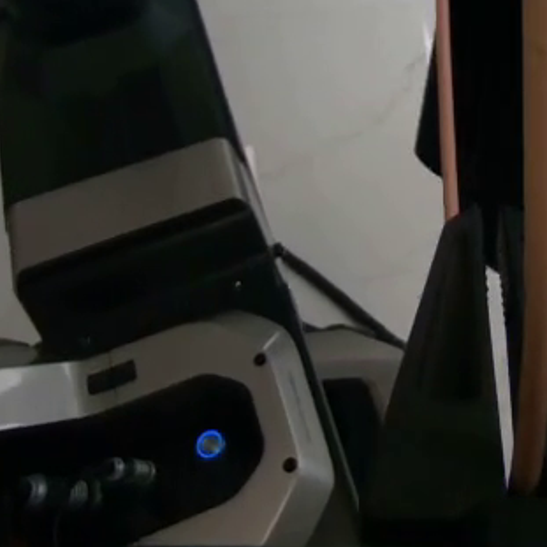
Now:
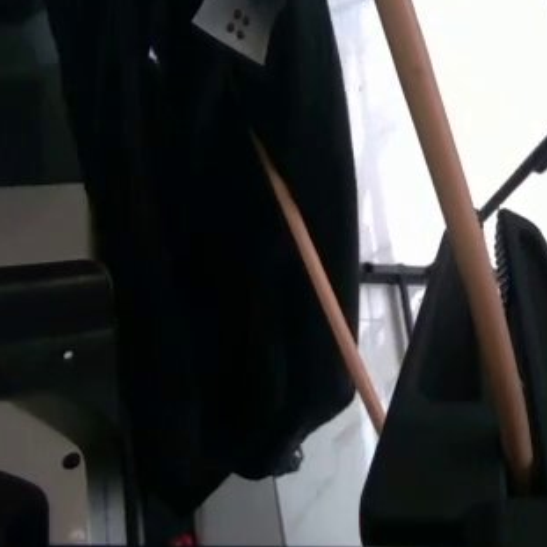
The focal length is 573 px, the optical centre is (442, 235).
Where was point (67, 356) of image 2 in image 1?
[237, 284]
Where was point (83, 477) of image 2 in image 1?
[272, 370]
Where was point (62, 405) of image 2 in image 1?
[244, 320]
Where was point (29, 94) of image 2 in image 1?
[163, 77]
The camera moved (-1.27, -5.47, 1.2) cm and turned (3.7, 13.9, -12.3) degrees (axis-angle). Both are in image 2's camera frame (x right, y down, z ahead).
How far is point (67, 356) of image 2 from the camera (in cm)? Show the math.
In image 1: (237, 284)
Lens distortion: too large to triangulate
Estimated depth ≈ 32.6 cm
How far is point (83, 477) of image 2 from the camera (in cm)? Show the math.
In image 1: (272, 370)
Lens distortion: too large to triangulate
Estimated depth ≈ 29.3 cm
